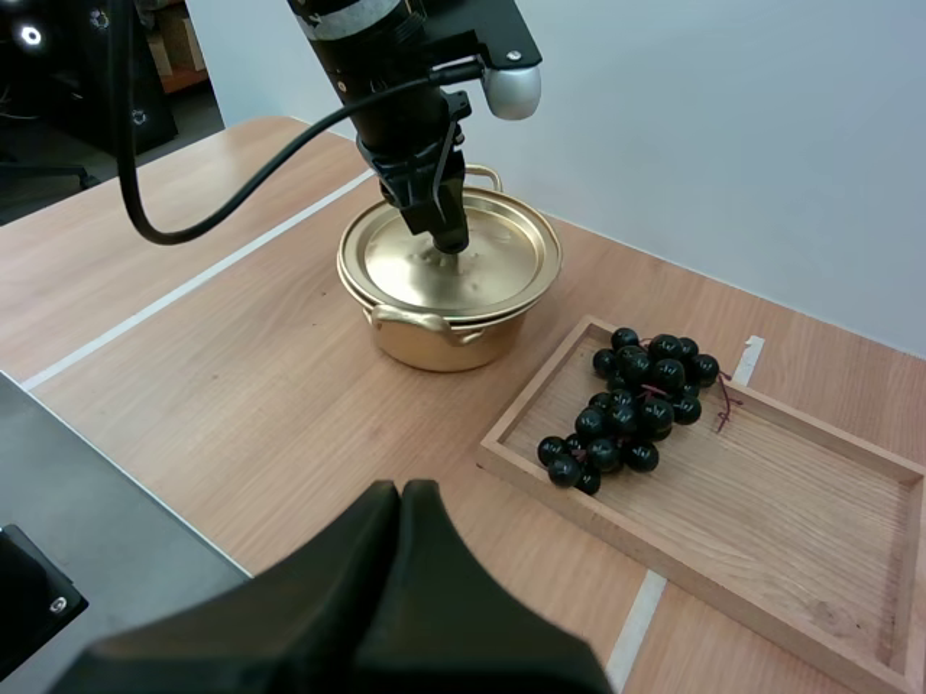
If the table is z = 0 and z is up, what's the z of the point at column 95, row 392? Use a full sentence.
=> Measured up from the table, the point at column 95, row 392 is at 0.0 cm.
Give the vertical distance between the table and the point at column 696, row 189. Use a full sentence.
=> Measured up from the table, the point at column 696, row 189 is at 8.0 cm.
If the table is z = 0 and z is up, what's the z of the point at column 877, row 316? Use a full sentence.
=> Relative to the table, the height of the point at column 877, row 316 is 2.3 cm.
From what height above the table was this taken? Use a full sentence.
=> The camera is 33.2 cm above the table.
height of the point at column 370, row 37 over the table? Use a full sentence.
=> Measured up from the table, the point at column 370, row 37 is at 24.0 cm.
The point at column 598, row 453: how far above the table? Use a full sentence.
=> Measured up from the table, the point at column 598, row 453 is at 4.5 cm.
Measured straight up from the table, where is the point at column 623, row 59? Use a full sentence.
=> Relative to the table, the height of the point at column 623, row 59 is 17.0 cm.
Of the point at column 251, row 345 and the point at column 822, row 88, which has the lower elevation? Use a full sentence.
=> The one that's lower is the point at column 251, row 345.
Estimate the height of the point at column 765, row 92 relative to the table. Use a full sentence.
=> The point at column 765, row 92 is 17.2 cm above the table.
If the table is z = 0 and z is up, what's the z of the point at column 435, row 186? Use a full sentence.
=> The point at column 435, row 186 is 15.3 cm above the table.
